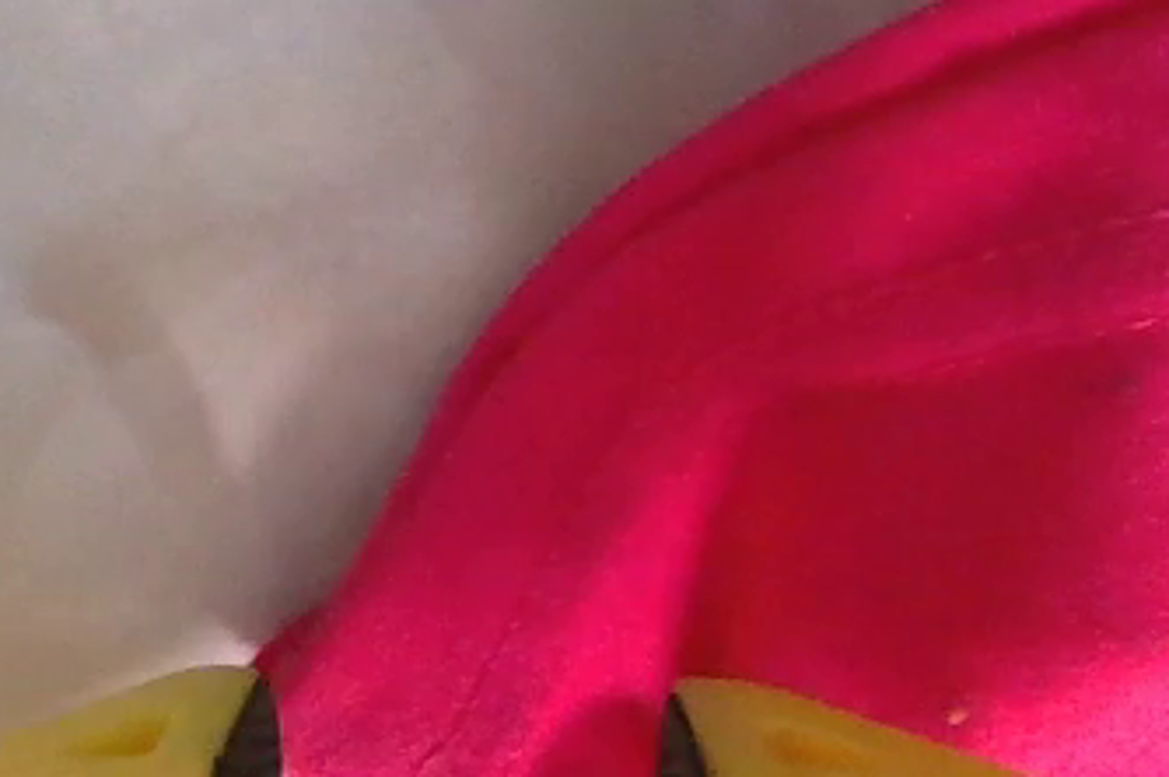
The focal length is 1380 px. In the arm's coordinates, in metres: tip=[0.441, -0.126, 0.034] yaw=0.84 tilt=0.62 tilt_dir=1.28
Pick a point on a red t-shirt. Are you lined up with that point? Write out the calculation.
Red t-shirt: at (1041, 400)
Spot straight below the gripper: (378, 660)
Gap right in the image: about 0.052 m
Gap up in the image: about 0.017 m
Image right, in the arm's axes = (cos(yaw), sin(yaw)) = (cos(0.84), sin(0.84)) = (0.667, 0.745)
Image up, in the arm's axes = (-sin(yaw), cos(yaw)) = (-0.745, 0.667)
Move = gap right * image right + gap up * image up = 0.052 * (0.667, 0.745) + 0.017 * (-0.745, 0.667) = (0.022, 0.050) m
Target = tip + move = (0.441, -0.126) + (0.022, 0.050) = (0.463, -0.076) m
Length of the move = sqrt(0.022^2 + 0.050^2) = 0.055 m
Lined up (within 0.02 m)? 0.055 >= 0.02, so no
